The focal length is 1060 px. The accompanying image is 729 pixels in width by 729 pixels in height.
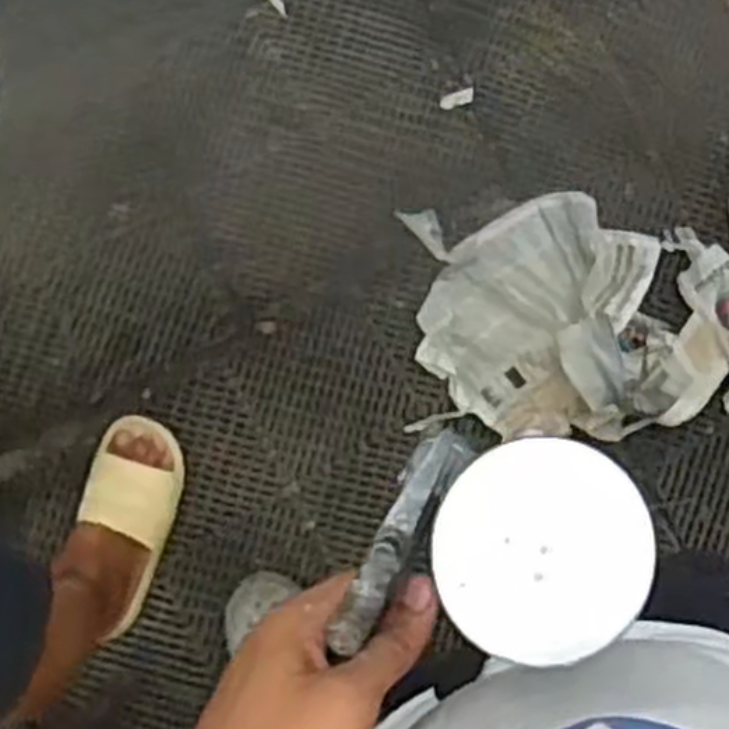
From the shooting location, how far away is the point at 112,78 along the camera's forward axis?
5.071 ft

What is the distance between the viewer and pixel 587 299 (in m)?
1.391

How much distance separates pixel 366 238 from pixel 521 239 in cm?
21.7

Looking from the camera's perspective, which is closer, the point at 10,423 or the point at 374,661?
the point at 374,661

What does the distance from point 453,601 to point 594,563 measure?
0.168ft

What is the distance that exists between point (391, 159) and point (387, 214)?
0.253ft

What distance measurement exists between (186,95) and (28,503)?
594 millimetres

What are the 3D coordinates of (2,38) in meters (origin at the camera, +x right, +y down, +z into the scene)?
(-0.501, -0.464, 1.571)

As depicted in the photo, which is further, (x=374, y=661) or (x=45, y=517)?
(x=45, y=517)

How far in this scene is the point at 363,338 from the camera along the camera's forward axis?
4.917ft

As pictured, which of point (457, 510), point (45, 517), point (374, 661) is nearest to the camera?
point (457, 510)

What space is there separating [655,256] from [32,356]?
865 mm

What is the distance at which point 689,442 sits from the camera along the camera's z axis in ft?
4.602

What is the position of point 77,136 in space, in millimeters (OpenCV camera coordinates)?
(-394, -325, 1558)

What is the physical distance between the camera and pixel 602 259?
139.1cm

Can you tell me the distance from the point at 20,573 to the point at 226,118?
0.672m

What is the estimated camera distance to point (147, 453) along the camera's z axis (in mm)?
1475

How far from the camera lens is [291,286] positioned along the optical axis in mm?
1523

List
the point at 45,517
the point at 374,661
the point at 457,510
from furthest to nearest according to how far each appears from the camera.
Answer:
the point at 45,517, the point at 374,661, the point at 457,510

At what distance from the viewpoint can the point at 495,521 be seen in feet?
1.246

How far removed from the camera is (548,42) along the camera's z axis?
1495 millimetres

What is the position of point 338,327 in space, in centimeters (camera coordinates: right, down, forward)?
(-3.1, -5.4, 150.8)
